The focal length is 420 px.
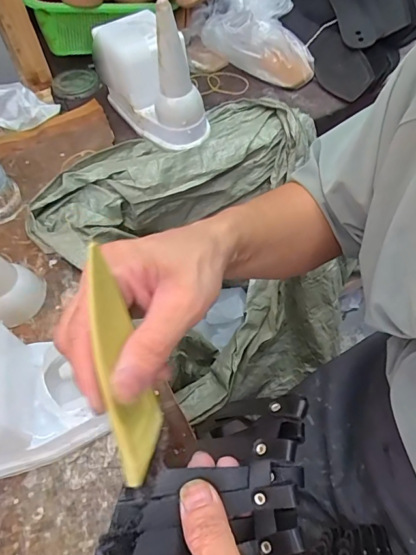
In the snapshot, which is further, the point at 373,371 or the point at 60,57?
the point at 60,57

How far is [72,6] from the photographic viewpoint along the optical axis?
64.5 cm

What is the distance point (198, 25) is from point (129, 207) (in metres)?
0.360

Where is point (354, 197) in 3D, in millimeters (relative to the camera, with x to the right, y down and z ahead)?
(120, -65, 338)

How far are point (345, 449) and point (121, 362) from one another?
1.189 ft

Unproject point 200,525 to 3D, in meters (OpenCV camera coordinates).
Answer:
(-0.004, 0.125, 0.209)

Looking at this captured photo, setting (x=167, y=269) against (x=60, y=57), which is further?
(x=60, y=57)

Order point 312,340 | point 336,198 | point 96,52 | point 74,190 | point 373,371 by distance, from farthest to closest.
point 312,340 > point 96,52 > point 74,190 > point 373,371 > point 336,198

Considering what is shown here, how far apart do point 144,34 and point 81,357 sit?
1.763 ft

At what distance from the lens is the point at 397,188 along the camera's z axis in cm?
28.6

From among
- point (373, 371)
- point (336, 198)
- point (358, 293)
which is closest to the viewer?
point (336, 198)

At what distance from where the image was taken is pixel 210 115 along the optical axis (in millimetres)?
645

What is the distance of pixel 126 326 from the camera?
8.61 inches

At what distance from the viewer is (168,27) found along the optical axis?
0.501 meters

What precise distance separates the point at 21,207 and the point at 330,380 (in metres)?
0.470

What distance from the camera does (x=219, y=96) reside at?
2.233ft

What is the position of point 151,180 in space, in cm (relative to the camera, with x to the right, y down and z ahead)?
(-7.6, -13.2, 56.9)

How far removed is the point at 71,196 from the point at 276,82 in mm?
373

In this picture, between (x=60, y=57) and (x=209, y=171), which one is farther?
(x=60, y=57)

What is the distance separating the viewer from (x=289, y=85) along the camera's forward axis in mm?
669

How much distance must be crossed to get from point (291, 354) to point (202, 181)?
426 mm

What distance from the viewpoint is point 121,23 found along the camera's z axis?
600mm

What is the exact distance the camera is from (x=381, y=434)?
14.98 inches
